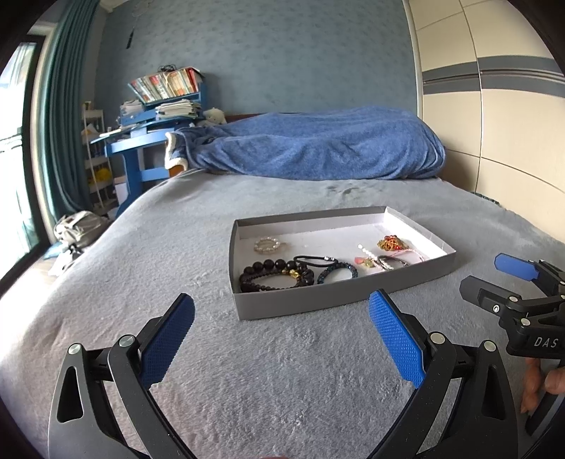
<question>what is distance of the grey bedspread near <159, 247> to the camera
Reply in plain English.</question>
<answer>32.7 centimetres or so.</answer>
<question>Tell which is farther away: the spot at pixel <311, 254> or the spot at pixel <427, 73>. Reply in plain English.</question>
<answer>That would be the spot at pixel <427, 73>.</answer>
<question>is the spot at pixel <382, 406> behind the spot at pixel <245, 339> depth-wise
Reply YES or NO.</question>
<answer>NO</answer>
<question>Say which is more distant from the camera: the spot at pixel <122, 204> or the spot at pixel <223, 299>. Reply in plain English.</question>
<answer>That would be the spot at pixel <122, 204>.</answer>
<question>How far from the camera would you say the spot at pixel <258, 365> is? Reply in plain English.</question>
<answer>The depth is 15.2 centimetres.</answer>
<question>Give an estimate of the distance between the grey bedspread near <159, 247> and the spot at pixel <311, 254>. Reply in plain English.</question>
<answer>That's roughly 25.2 centimetres.</answer>
